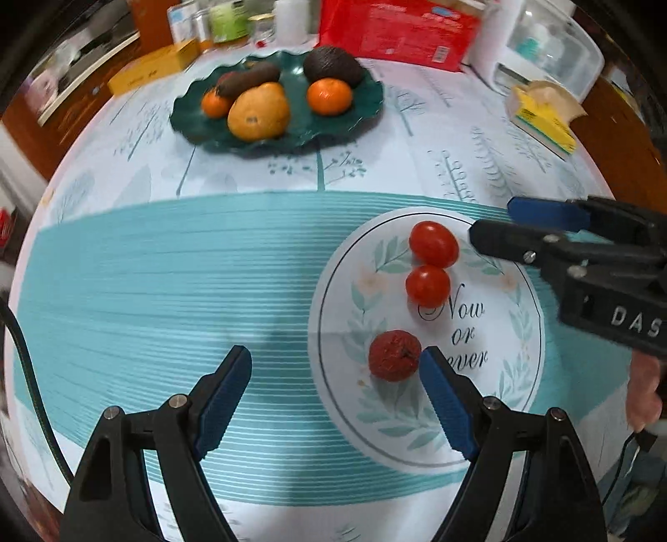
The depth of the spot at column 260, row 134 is 18.4 cm.
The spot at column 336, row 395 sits 14.6 cm from the camera.
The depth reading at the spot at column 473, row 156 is 23.4 cm.
